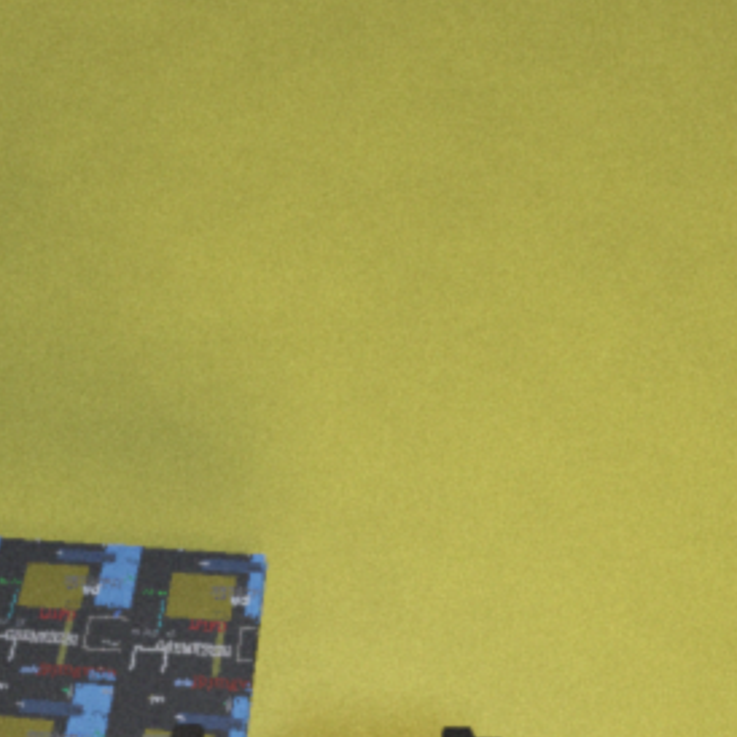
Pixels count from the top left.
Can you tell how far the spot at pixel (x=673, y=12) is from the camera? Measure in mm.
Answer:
Approximately 497mm.
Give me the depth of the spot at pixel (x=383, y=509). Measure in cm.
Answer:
The spot at pixel (x=383, y=509) sits about 29.0cm away.
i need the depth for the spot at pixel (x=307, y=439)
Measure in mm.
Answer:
It's about 309mm away.
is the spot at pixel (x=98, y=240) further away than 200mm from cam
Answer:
yes
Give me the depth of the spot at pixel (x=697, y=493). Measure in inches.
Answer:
I'd estimate 11.8in.
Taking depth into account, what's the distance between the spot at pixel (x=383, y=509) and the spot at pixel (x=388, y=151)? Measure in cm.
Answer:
The distance is about 22.1cm.
